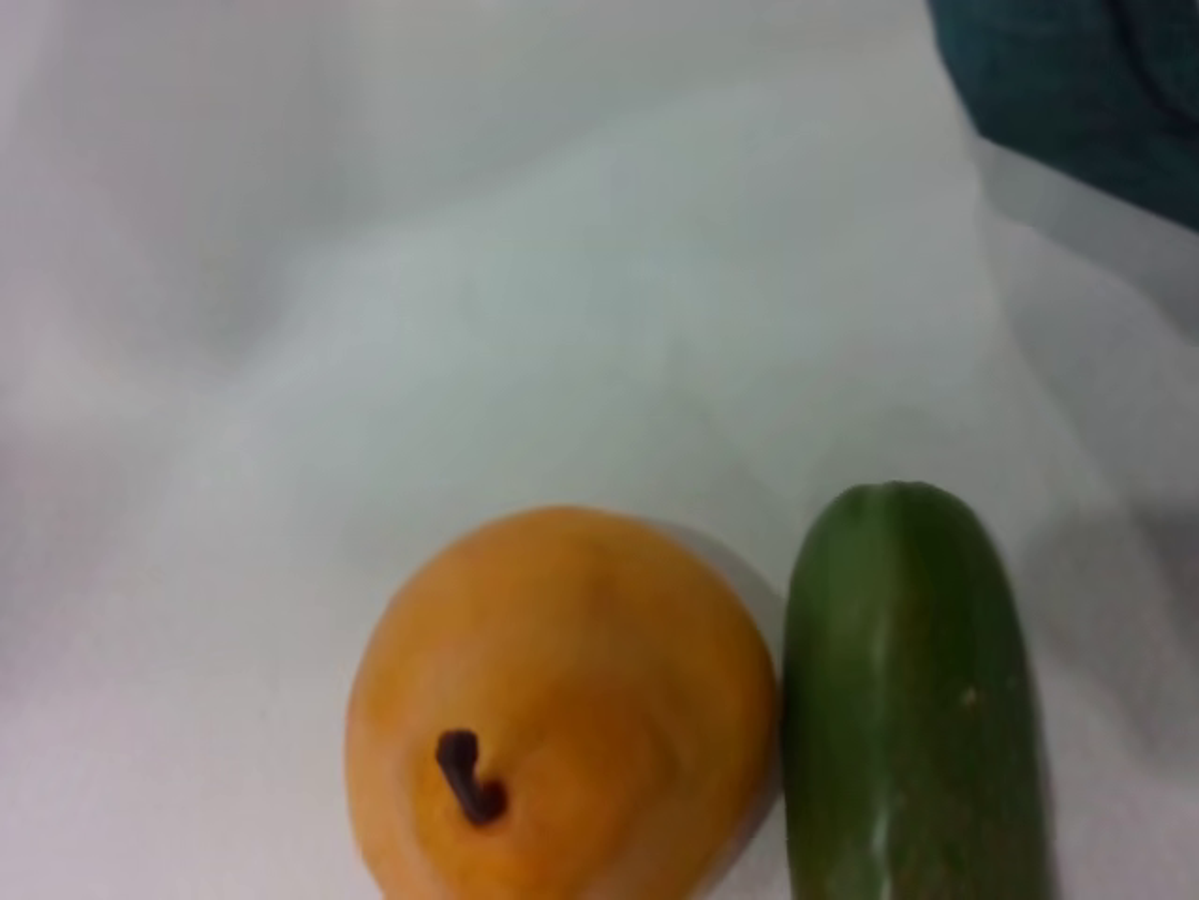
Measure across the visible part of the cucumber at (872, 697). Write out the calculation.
Real size ≈ 4.1 cm
Edges: (784, 703), (1031, 687)
Size in pixels = √((1031 − 784)² + (703 − 687)²) = 248 px
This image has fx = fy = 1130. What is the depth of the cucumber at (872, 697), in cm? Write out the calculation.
Depth = focal length × real size ÷ size in pixels = 1130 × 4.1 ÷ 248 = 18.7 cm
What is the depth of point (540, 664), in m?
0.16
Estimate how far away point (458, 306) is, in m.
0.24
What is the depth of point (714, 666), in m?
0.18
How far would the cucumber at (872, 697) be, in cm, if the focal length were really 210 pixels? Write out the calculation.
Depth = focal length × real size ÷ size in pixels = 210 × 4.1 ÷ 248 = 3.5 cm
